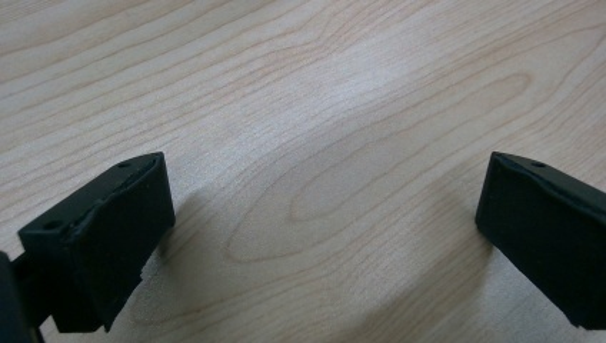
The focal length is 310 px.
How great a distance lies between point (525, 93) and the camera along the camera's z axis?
117 millimetres

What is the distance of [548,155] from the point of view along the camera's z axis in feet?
0.354

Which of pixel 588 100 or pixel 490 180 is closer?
pixel 490 180

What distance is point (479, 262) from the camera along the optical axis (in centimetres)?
9.4

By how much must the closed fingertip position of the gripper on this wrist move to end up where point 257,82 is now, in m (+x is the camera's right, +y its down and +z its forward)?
(-0.027, -0.036, 0.006)

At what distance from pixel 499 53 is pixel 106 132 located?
153 millimetres

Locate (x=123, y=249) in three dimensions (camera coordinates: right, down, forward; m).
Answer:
(-0.038, 0.016, 0.066)

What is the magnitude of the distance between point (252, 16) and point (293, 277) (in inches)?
4.14

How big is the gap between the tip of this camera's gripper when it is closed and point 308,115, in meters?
0.024

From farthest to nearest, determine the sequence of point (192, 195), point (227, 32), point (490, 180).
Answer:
point (227, 32), point (192, 195), point (490, 180)

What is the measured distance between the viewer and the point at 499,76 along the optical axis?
0.394 feet

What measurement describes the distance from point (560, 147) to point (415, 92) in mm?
54

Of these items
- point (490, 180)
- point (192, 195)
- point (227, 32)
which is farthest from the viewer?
point (227, 32)

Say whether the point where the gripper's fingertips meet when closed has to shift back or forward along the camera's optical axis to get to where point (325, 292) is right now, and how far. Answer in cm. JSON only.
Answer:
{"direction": "back", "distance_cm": 2.2}

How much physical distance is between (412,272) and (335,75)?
0.075 m

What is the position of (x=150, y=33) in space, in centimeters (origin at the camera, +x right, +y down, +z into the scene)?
(-6.2, -5.6, 12.5)

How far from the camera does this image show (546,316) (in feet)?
0.290

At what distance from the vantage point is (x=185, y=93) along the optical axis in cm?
11.5

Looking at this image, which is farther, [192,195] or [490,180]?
[192,195]

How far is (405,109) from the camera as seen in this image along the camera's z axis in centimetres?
11.4

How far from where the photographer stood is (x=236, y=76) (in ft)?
0.387

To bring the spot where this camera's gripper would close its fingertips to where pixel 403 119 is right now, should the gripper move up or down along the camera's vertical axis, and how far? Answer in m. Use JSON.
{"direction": "up", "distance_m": 0.021}

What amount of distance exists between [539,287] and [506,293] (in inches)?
0.95

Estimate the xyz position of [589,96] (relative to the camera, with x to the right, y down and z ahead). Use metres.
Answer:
(0.109, -0.029, 0.117)

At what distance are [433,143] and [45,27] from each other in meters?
0.160

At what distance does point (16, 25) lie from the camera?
126 mm

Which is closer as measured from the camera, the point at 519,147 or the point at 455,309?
the point at 455,309
